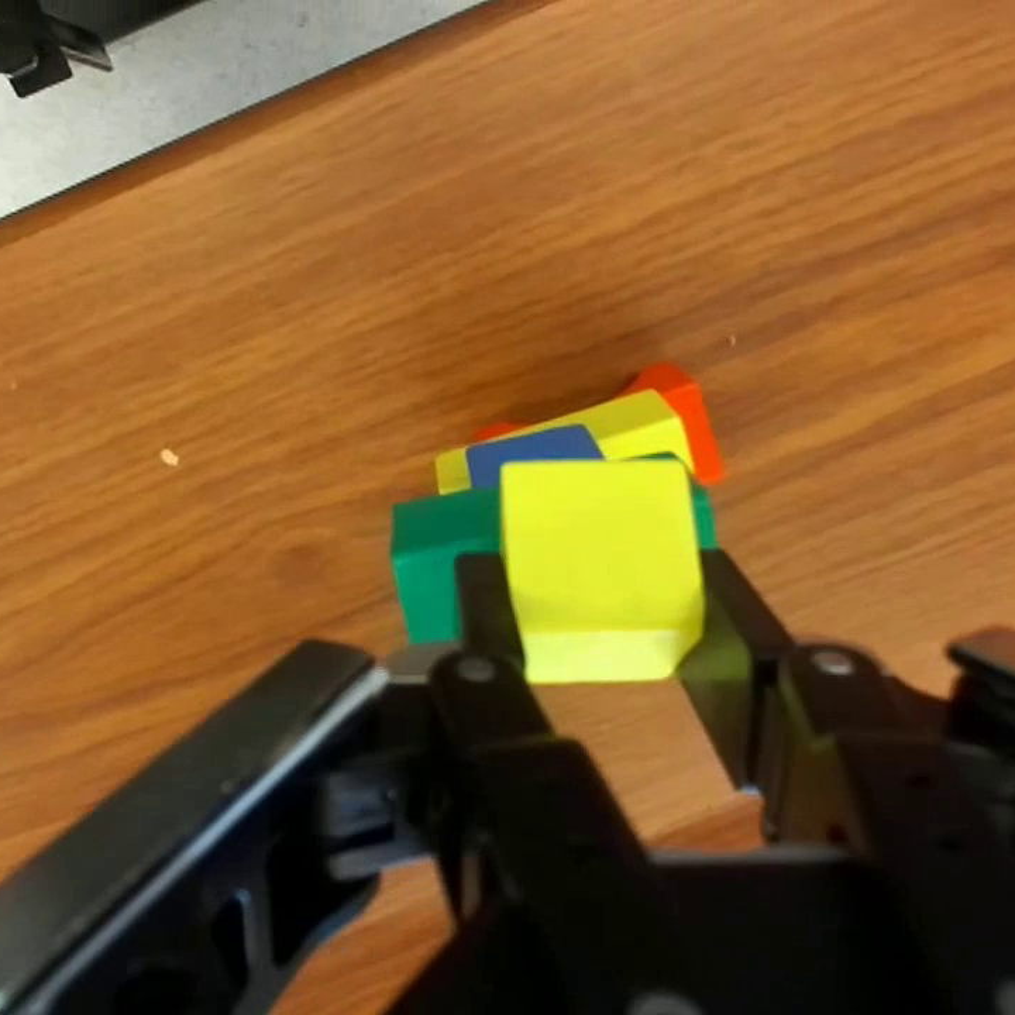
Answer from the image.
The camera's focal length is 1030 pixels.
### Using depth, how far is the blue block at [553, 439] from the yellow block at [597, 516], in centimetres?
8.0 cm

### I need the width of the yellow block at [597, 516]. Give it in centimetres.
2.9 cm

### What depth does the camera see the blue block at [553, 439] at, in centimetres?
23.9 cm

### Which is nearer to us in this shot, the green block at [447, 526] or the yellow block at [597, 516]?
the yellow block

